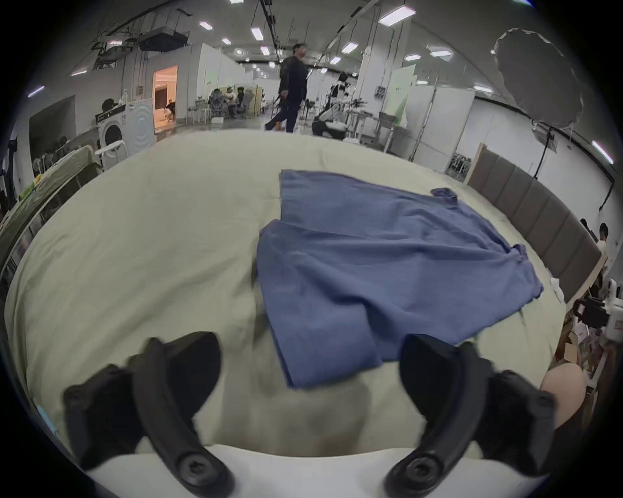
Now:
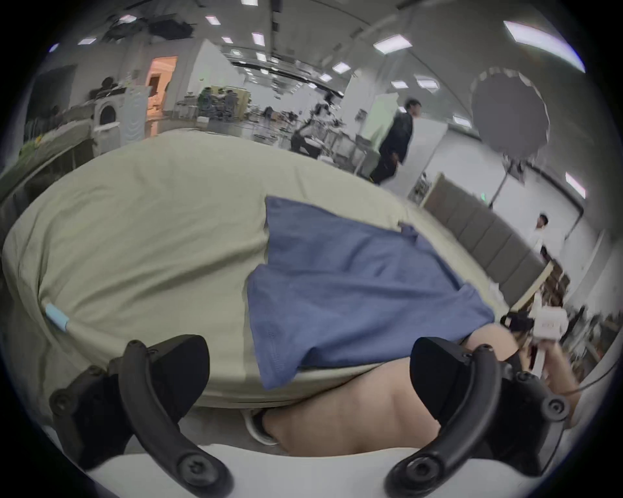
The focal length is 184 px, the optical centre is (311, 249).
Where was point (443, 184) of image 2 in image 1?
[487, 157]
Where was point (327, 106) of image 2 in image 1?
[343, 87]
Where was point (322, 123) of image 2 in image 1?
[340, 104]
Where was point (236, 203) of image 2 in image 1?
[213, 224]
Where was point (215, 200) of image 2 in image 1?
[181, 224]
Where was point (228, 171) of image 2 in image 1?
[219, 170]
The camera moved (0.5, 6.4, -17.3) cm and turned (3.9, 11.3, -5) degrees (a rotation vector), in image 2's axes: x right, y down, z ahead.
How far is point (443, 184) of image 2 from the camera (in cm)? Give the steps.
In image 1: (487, 157)
Lens distortion: too large to triangulate
Depth by eye ≈ 122.8 cm
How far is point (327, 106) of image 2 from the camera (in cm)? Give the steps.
In image 1: (343, 87)
Lens distortion: too large to triangulate
Depth by eye ≈ 314.6 cm
